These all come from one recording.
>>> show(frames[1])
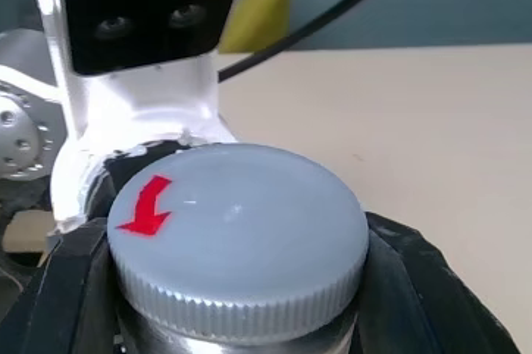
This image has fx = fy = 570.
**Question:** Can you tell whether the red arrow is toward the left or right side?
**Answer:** Left

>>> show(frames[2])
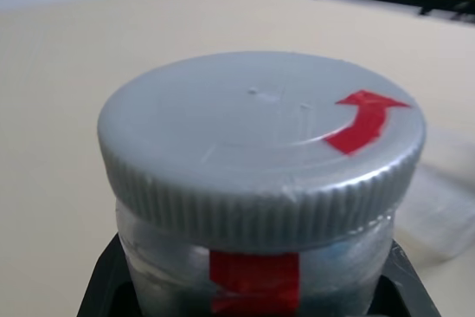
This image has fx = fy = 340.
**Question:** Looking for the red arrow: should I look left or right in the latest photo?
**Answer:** Right

